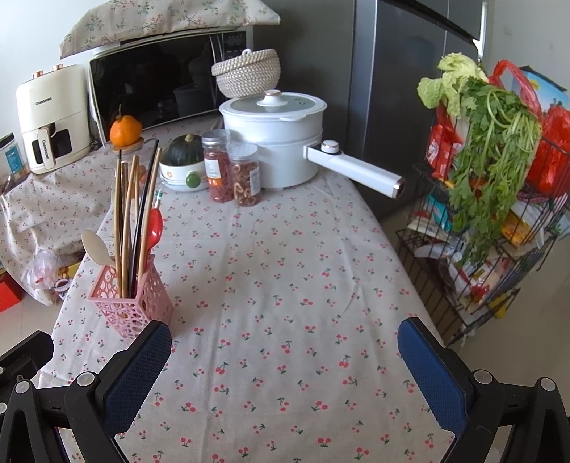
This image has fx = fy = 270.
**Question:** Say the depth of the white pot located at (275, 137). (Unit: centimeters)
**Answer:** 50.4

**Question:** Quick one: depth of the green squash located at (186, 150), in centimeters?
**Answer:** 56.6

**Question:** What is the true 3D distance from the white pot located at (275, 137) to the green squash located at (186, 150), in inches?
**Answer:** 8.4

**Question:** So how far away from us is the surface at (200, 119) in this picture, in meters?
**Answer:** 0.757

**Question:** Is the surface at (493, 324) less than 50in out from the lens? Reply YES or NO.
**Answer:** YES.

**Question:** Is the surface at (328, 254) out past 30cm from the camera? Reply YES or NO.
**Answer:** YES.

